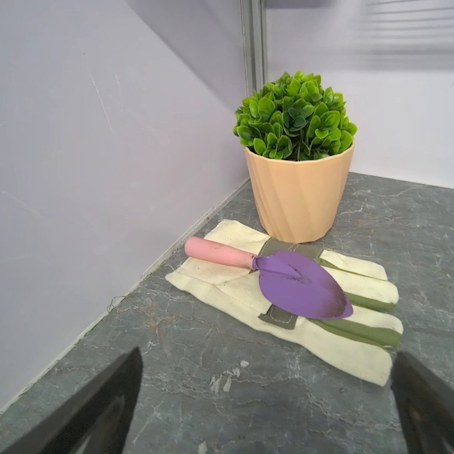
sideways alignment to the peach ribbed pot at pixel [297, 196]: right: 4.6 cm
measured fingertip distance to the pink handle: 22.3 cm
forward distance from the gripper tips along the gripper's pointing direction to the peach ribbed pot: 21.5 cm
